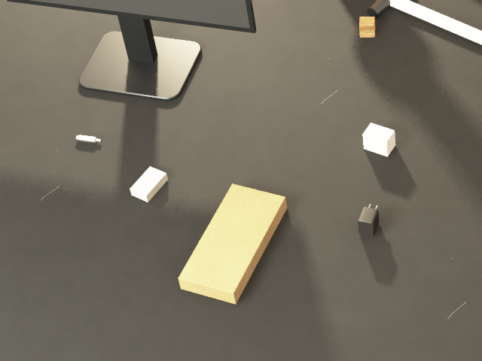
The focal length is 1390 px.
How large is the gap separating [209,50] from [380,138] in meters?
0.47

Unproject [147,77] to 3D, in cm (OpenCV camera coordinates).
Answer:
(-18.7, -20.7, 278.3)

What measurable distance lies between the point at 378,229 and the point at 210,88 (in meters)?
0.50

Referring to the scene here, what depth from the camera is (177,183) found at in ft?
8.50

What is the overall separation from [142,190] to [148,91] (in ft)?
0.90

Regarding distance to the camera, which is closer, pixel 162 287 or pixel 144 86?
pixel 162 287

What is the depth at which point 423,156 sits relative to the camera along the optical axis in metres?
2.56

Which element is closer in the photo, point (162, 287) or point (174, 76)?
point (162, 287)

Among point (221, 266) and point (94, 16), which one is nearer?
point (221, 266)

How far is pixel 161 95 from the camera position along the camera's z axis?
8.998 feet

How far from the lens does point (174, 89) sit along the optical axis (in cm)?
275.0

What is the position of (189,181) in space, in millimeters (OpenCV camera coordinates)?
(-96, 2, 2591)

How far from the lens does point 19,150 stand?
2703 mm

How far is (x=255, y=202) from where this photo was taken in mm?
2492

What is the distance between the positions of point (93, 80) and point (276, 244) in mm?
580

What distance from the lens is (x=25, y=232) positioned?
2.56m

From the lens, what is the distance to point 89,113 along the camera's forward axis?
2.75 metres

